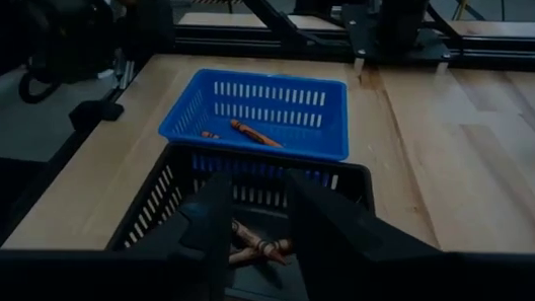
1. camera image wise should i go up or down to be aiming at the black basket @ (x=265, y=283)
1. up
2. down
2
2. Along the approach direction, how far is the crayon @ (x=254, y=135) past the fingertips?
1. 43.3 cm
2. 21.6 cm
2
3. Test item: indicate whether the black basket is located left or right of the gripper.
1. left
2. right
2
